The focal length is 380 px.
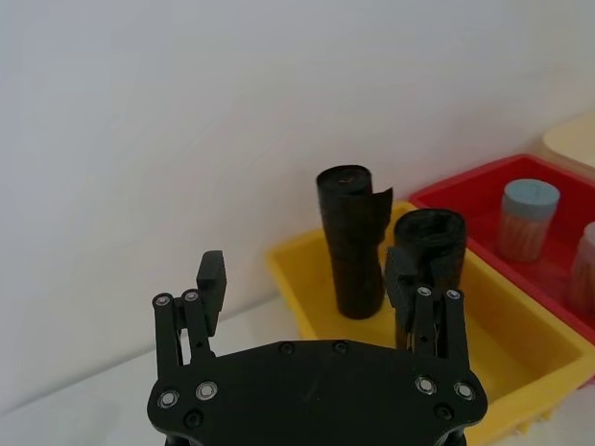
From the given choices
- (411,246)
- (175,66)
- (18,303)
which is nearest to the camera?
(411,246)

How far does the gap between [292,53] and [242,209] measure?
14.7cm

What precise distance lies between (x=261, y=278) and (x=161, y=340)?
286mm

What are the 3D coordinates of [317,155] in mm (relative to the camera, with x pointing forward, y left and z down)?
(371, -19, -66)

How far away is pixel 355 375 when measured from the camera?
11.1cm

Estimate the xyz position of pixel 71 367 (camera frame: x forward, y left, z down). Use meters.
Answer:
(0.380, 0.231, 0.148)

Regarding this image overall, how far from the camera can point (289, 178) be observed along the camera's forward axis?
1.208 ft

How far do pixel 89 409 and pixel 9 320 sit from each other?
109mm

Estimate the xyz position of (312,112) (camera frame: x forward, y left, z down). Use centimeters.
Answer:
(34.8, -1.4, -10.2)

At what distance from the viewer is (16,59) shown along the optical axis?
0.775ft

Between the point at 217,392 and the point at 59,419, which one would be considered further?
the point at 59,419

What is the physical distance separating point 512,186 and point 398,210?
0.398 feet

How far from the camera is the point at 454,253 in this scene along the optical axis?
0.783ft

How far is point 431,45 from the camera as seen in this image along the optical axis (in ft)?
1.235

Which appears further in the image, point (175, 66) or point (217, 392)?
point (175, 66)

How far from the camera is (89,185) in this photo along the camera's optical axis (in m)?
0.297

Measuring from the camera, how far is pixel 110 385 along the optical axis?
368 mm

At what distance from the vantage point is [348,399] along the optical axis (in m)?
0.105

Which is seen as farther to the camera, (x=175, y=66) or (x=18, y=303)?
(x=18, y=303)

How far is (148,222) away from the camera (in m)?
0.336

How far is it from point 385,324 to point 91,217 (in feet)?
0.963

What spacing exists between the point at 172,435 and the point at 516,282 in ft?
1.011

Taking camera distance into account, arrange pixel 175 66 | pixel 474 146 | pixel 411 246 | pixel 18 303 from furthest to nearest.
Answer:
pixel 474 146, pixel 18 303, pixel 175 66, pixel 411 246
